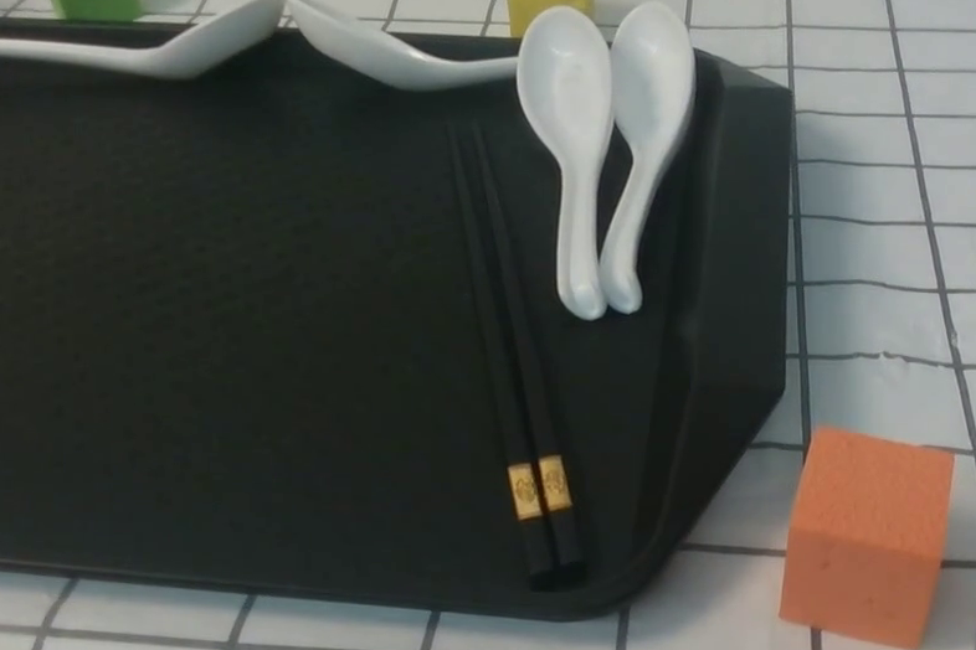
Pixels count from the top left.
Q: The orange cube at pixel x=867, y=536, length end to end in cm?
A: approx. 5.0 centimetres
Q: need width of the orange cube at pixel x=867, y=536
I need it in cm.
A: approx. 3.5 centimetres
